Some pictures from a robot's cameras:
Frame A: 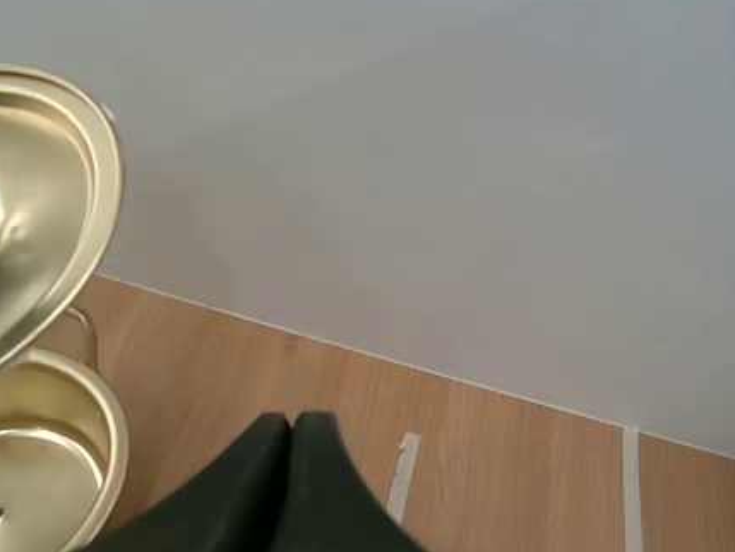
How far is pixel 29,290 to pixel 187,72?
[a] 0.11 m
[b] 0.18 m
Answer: [b] 0.18 m
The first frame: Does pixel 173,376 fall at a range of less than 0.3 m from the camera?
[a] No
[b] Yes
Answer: [a] No
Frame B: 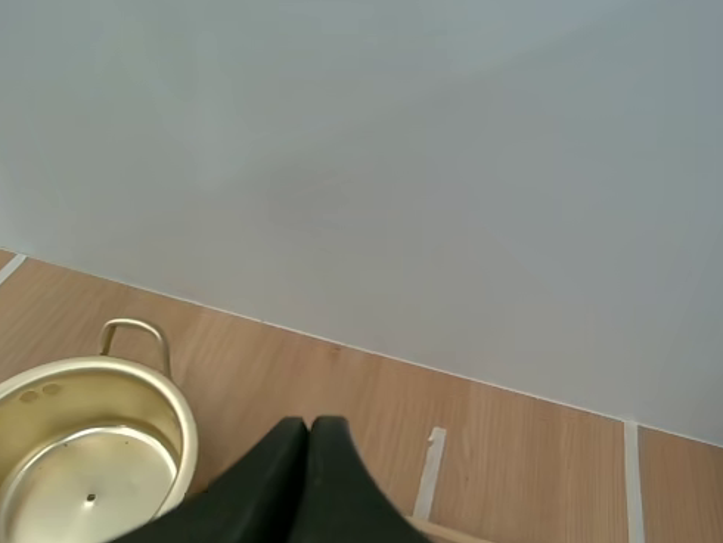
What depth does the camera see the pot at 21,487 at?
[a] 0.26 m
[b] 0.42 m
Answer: [b] 0.42 m
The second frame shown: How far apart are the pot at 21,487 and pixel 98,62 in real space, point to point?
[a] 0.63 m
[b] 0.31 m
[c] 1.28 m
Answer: [b] 0.31 m
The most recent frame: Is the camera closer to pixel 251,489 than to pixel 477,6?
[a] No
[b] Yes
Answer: [b] Yes
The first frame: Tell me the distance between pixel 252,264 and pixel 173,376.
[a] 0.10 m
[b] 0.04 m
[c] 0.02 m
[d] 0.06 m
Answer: [a] 0.10 m
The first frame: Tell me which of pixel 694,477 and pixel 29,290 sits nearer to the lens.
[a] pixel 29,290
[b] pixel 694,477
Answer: [a] pixel 29,290
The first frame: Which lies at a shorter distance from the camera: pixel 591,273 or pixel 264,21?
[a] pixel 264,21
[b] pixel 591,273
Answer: [a] pixel 264,21
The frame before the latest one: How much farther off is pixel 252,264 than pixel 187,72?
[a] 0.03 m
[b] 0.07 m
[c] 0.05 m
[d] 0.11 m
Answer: [d] 0.11 m
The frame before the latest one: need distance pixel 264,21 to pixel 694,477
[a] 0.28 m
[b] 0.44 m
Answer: [b] 0.44 m
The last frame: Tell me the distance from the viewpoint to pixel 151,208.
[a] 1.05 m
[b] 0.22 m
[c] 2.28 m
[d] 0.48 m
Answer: [d] 0.48 m
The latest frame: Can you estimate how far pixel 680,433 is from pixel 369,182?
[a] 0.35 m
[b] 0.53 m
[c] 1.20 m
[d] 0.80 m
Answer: [a] 0.35 m
